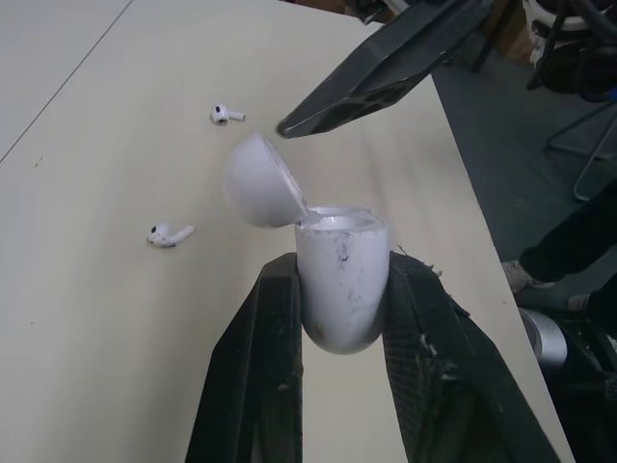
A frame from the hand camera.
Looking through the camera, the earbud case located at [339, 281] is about 0.075 meters away.
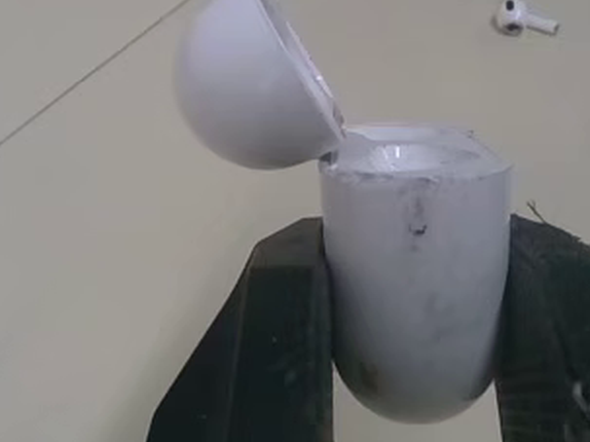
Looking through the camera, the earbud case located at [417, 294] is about 0.075 meters away.
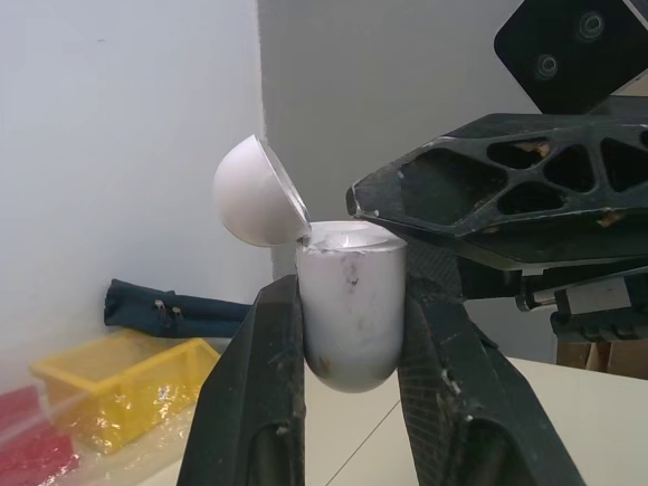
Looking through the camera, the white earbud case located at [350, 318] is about 0.077 meters away.
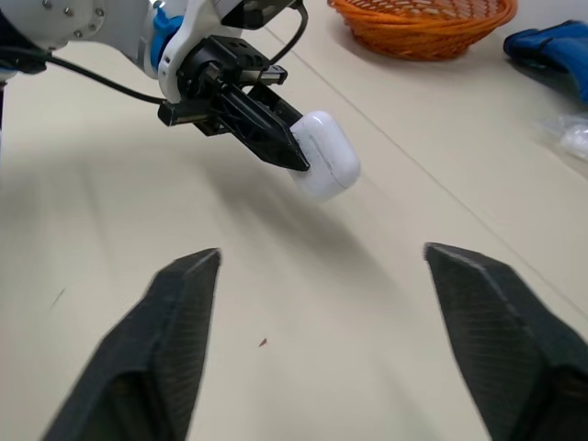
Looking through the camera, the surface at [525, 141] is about 0.432 meters away.
